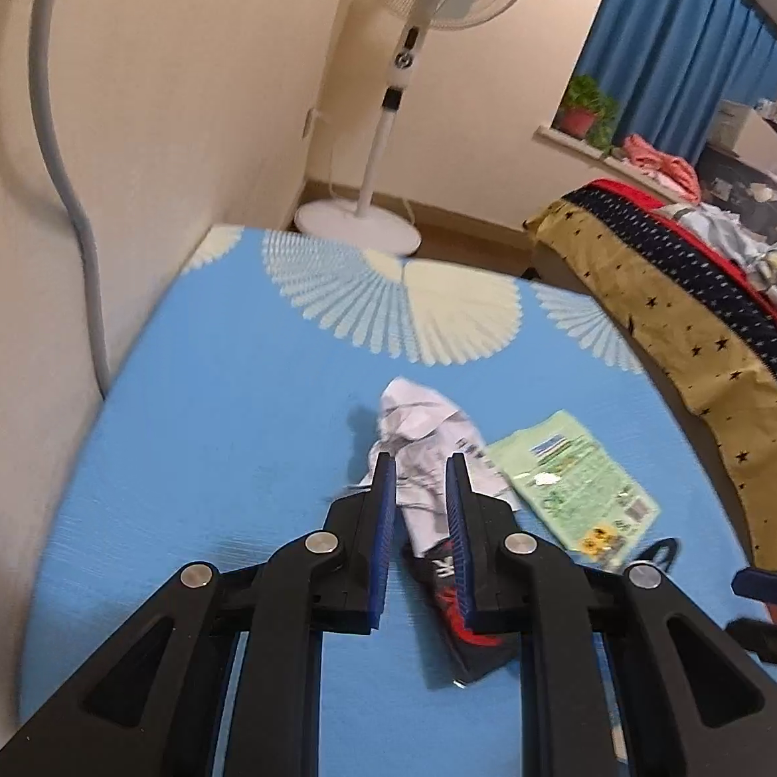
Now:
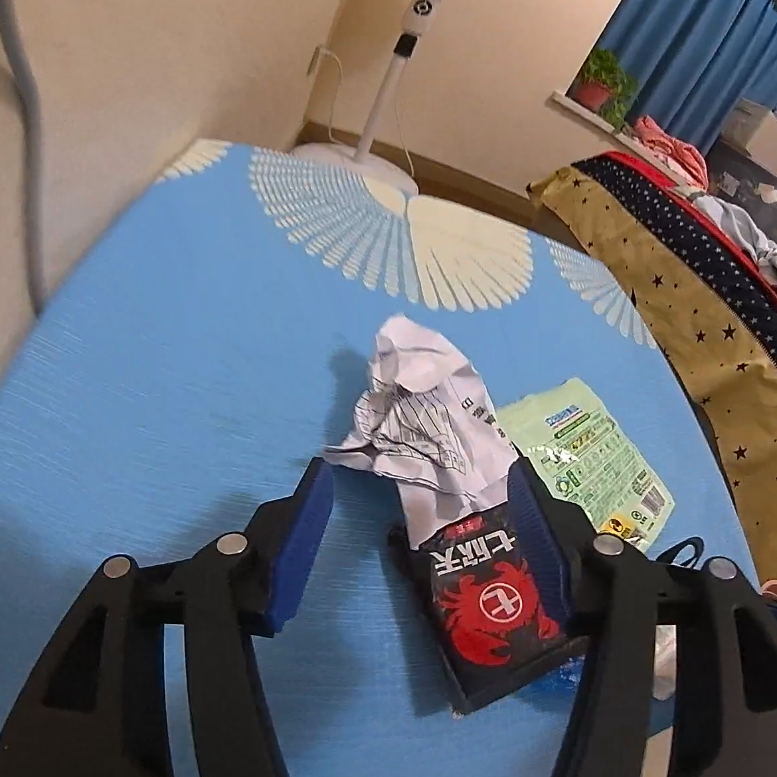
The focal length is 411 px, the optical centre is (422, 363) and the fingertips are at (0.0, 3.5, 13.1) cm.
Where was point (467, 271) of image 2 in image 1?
[461, 326]
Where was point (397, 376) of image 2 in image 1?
[399, 428]
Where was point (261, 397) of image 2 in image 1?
[295, 452]
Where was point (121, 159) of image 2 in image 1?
[152, 256]
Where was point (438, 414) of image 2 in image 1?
[434, 454]
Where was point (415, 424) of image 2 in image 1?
[415, 463]
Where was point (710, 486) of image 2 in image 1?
[696, 492]
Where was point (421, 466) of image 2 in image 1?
[420, 494]
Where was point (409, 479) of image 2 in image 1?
[412, 504]
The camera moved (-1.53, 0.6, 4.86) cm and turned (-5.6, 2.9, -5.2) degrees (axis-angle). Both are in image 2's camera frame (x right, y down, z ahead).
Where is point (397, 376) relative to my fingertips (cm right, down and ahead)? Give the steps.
In image 1: (399, 428)
Lens distortion: small
Without the rotation = (399, 428) rotated by (5.6, -2.9, 5.2) degrees = (374, 384)
Disparity in x = 374 - 397 = -23 px
Pixels from centre = 374 - 422 = -48 px
Depth = (focal length · move right - pixels from centre · move ahead) / disparity = (411 · (-1.53) - (-48) · 4.86) / (-23) = (-628.83 - (-233.28)) / (-23) = -395.55 / (-23) = 17.2 cm
Right of the camera = (x - centre x) · depth / focal length = (397 - 422) · 17.2 / 411 = -1.0 cm
Down from the camera = (y - centre y) · depth / focal length = (376 - 363) · 17.2 / 411 = 0.5 cm
From the fingertips = (right, down, depth) - fingertips = (-1.0, 0.5, 17.2) - (0.0, 3.5, 13.1) = (-1.0, -3.0, 4.1) cm
Between the fingers? no
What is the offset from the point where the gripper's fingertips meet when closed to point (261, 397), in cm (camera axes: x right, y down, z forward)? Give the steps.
In image 1: (295, 452)
Lens distortion: small
Without the rotation = (295, 452) rotated by (5.6, -2.9, 5.2) degrees = (268, 399)
Disparity in x = 268 - 261 = 7 px, too small to triangulate
Depth ≈ 16.7 cm
Right of the camera ≈ -6.9 cm
Down from the camera ≈ 1.5 cm
From the fingertips = (right, down, depth) - fingertips = (-6.9, 1.5, 16.7) - (0.0, 3.5, 13.1) = (-6.9, -2.0, 3.6) cm
Between the fingers? no
